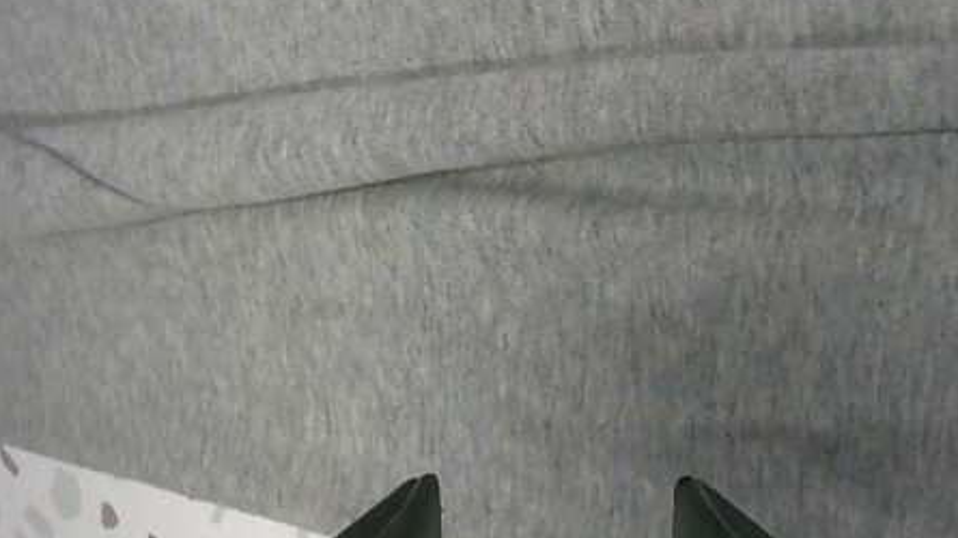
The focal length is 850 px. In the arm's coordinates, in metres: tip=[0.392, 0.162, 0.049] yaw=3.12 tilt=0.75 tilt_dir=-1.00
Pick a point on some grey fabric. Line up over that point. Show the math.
Grey fabric: pixel (283, 192)
Going straight down, the gripper lands at: (633, 443)
Error right in the image ≈ -0.089 m
Error up in the image ≈ 0.050 m
Image right, in the arm's axes = (cos(yaw), sin(yaw)) = (cos(3.12), sin(3.12)) = (-1.000, 0.022)
Image up, in the arm's axes = (-sin(yaw), cos(yaw)) = (-0.022, -1.000)
Move = error right × image right + error up × image up = -0.089 × (-1.000, 0.022) + 0.050 × (-0.022, -1.000) = (0.088, -0.052) m
Goal = tip + move = (0.392, 0.162) + (0.088, -0.052) = (0.480, 0.110) m
Length of the move = √(0.088² + (-0.052)²) = 0.102 m
Lined up before the move (within 0.02 m)? 0.102 ≥ 0.02, so no
